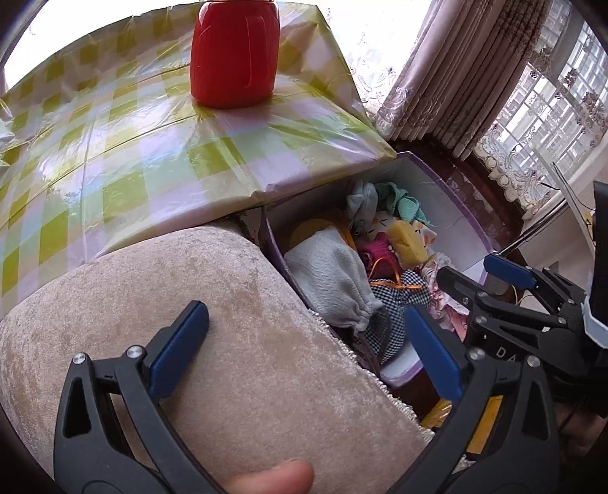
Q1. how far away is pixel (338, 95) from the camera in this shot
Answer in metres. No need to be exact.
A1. That's 0.34 metres.

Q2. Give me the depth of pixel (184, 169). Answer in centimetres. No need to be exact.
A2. 22 centimetres.

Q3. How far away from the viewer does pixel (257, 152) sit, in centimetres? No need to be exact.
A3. Pixel (257, 152) sits about 25 centimetres away.

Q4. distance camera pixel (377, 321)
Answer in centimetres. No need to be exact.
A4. 25 centimetres.

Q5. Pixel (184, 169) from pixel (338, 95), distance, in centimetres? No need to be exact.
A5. Estimated: 28 centimetres.

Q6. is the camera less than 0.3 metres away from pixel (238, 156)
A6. yes

